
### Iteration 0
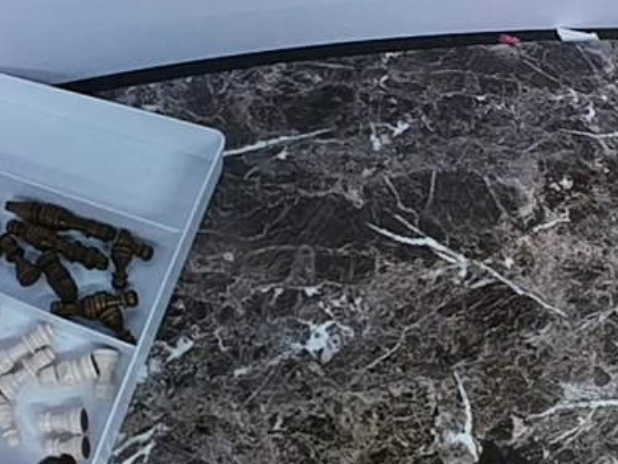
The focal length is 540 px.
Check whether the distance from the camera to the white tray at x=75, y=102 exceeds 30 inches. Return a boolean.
False
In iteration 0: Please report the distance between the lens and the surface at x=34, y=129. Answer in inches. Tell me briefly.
About 15 inches.

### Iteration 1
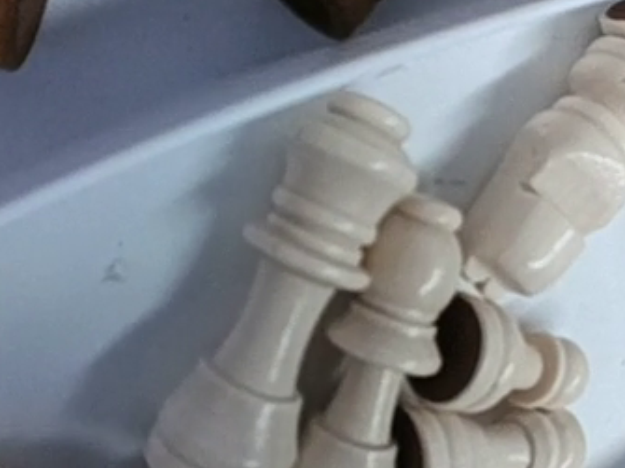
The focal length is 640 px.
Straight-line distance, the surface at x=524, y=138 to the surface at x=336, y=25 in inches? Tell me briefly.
Estimated: 1 inch.
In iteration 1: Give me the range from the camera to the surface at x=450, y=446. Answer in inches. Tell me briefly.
Depth: 3 inches.

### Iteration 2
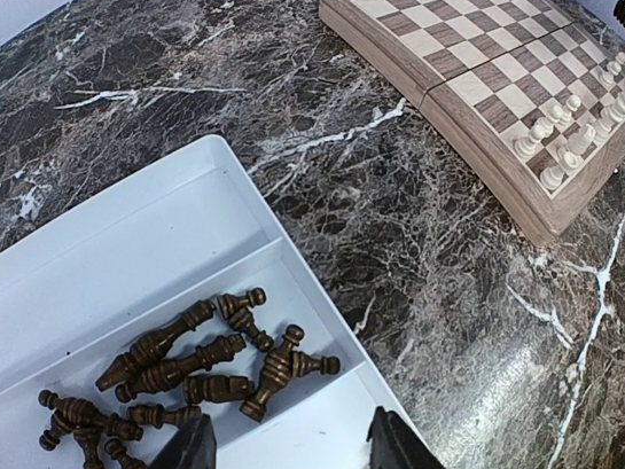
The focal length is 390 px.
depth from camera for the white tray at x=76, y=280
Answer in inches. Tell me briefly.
Maybe 9 inches.
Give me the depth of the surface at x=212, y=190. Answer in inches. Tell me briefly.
It's 10 inches away.

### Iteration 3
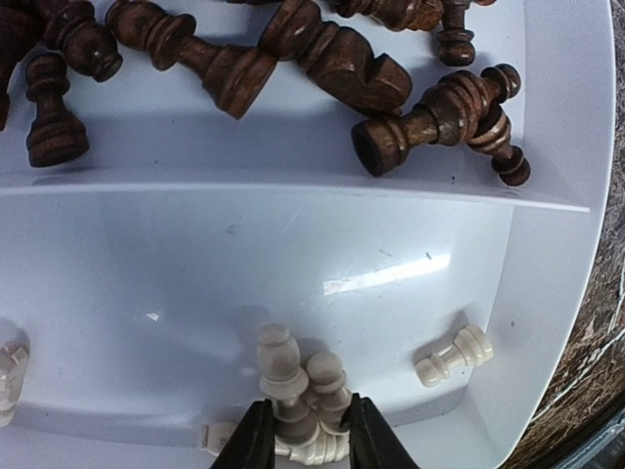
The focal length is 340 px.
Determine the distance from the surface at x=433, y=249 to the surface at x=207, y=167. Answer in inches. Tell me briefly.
The distance is about 3 inches.
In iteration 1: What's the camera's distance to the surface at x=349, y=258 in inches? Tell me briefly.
That's 3 inches.
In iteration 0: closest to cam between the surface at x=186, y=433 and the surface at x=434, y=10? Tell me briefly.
The closer one is the surface at x=186, y=433.
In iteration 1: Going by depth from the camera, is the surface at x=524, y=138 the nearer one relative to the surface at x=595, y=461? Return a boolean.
True
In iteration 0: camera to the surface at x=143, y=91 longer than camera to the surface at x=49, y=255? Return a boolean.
True
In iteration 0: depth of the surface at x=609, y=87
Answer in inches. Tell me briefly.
Looks like 20 inches.
